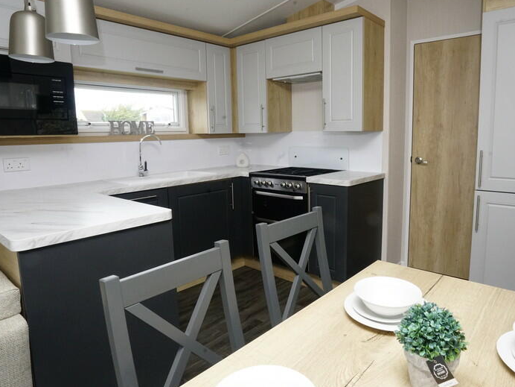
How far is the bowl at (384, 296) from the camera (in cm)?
89.0
